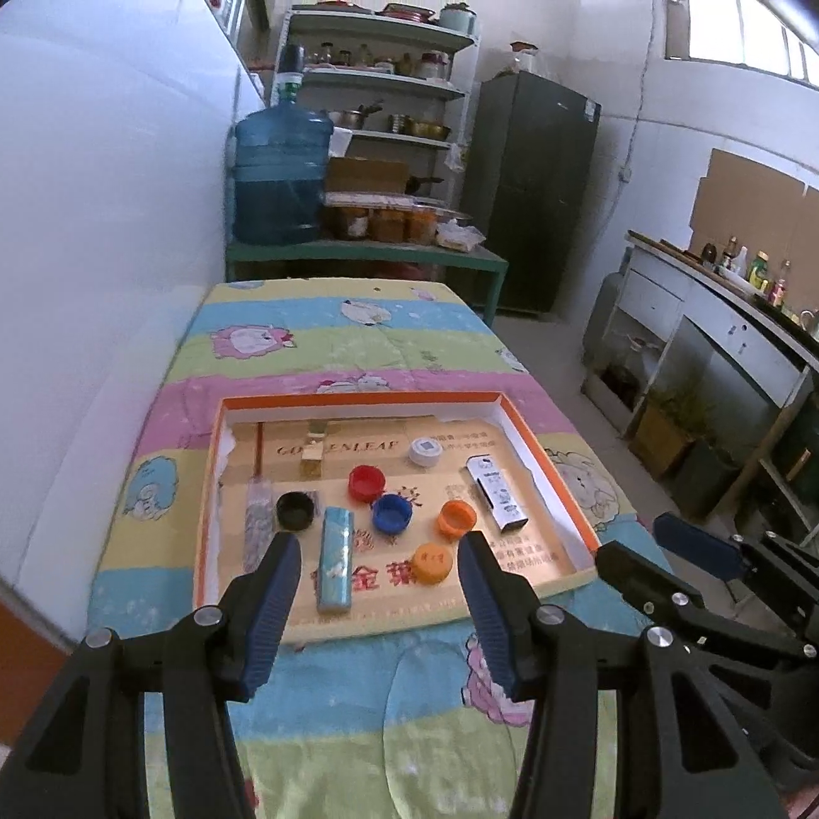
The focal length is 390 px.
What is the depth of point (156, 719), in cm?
16.1
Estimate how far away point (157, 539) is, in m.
0.260
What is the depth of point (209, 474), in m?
0.279
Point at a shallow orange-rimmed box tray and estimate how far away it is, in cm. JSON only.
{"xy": [373, 428], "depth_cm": 38.9}
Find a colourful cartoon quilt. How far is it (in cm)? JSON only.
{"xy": [402, 723], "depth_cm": 18.9}
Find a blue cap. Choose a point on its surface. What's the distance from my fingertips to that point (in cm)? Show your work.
Where the fingertips would meet: pixel (380, 541), depth ≈ 13.1 cm
Blue cap: pixel (391, 513), depth ≈ 30.3 cm
Forward = object depth - fingertip depth = 30.3 - 13.1 = 17.2 cm
Right of the fingertips ≈ 0.8 cm
Down from the fingertips ≈ 2.3 cm
Total distance = √(forward² + right² + down²) = √(17.2² + 0.8² + 2.3²) = 17.4 cm
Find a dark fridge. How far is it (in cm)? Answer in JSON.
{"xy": [535, 129], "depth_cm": 139.3}
